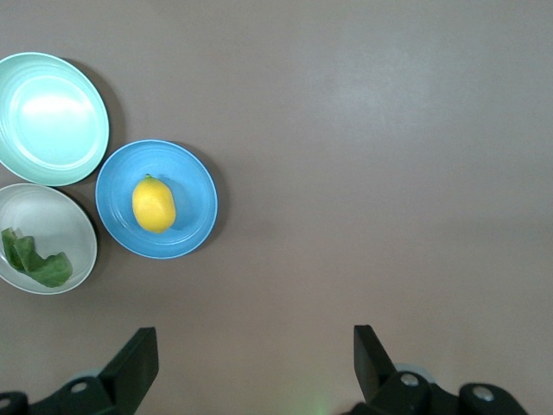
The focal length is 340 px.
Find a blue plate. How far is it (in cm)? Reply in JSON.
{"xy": [162, 159], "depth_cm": 53.6}
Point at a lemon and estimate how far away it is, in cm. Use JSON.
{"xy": [154, 211], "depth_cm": 50.4}
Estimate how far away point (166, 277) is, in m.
0.599
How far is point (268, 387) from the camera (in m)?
0.656
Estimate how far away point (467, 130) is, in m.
0.528
